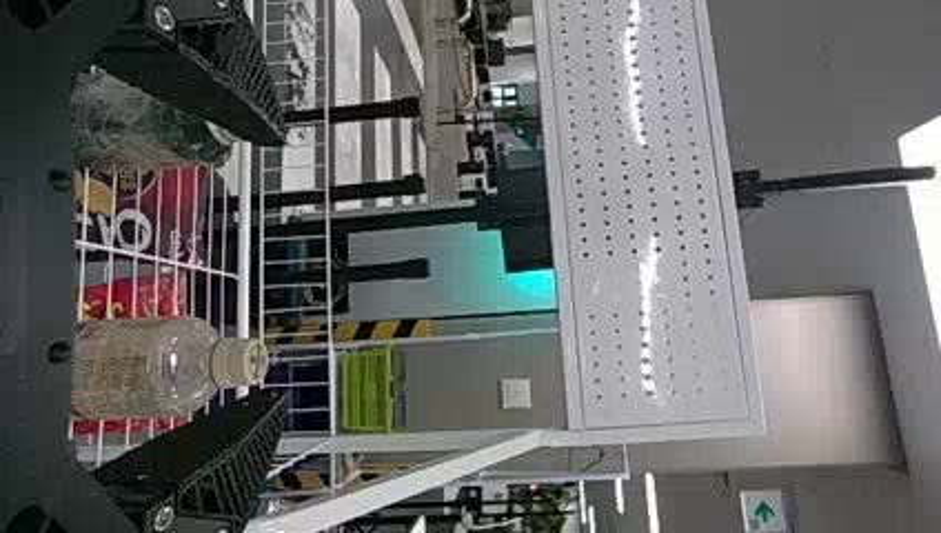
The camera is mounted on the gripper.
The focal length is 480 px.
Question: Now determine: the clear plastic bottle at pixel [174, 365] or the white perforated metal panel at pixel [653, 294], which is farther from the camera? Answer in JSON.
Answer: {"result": "white perforated metal panel"}

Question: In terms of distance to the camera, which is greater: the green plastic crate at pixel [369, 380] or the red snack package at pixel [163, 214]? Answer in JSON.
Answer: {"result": "green plastic crate"}

